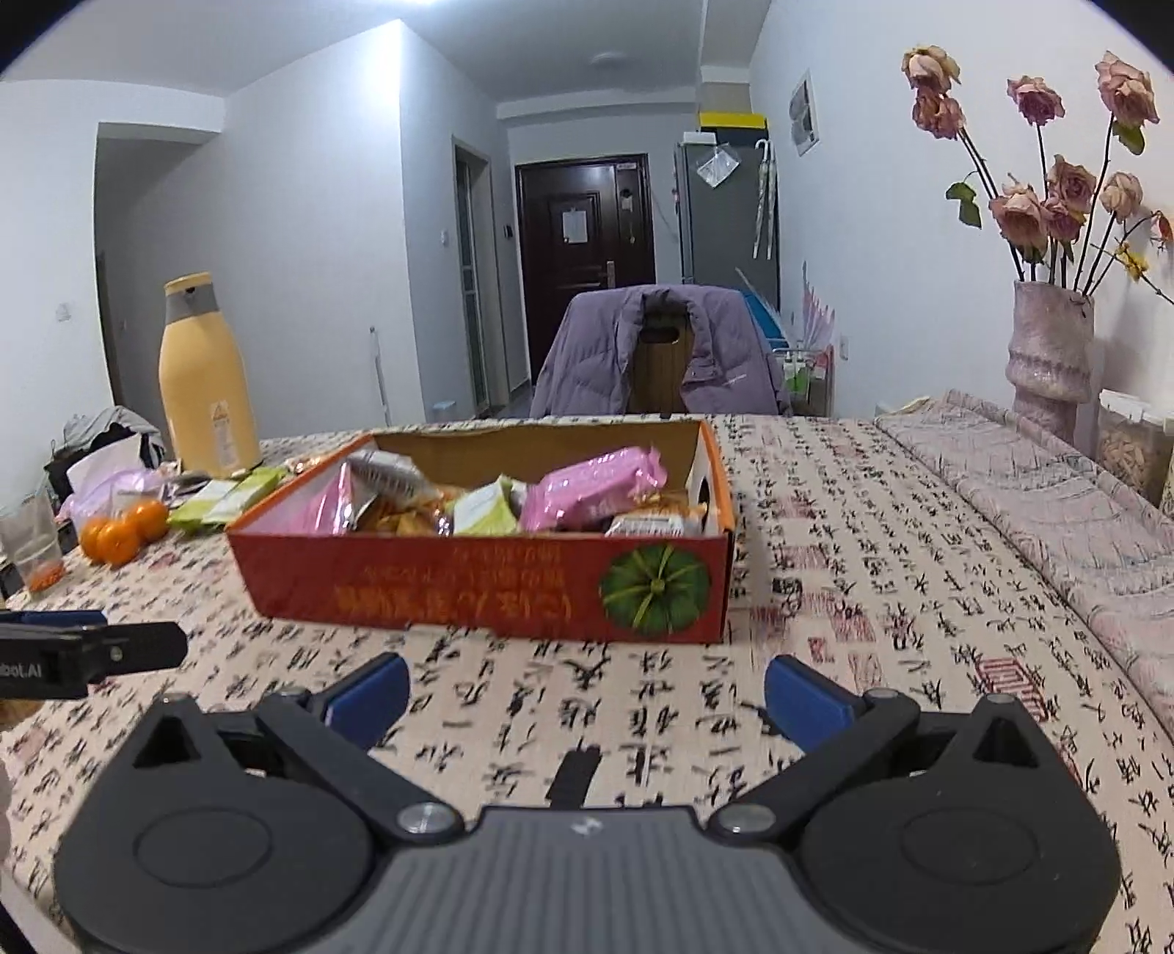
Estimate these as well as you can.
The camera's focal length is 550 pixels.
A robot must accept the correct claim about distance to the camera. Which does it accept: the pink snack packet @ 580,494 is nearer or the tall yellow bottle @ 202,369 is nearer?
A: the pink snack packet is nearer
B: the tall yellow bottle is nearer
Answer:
A
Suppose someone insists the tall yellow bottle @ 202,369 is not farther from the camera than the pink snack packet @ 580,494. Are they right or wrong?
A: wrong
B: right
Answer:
A
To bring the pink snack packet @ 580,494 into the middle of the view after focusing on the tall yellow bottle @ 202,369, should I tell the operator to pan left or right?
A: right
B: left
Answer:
A
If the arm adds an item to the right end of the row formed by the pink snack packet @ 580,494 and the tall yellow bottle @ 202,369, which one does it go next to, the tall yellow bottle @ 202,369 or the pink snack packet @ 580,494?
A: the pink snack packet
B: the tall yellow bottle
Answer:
A
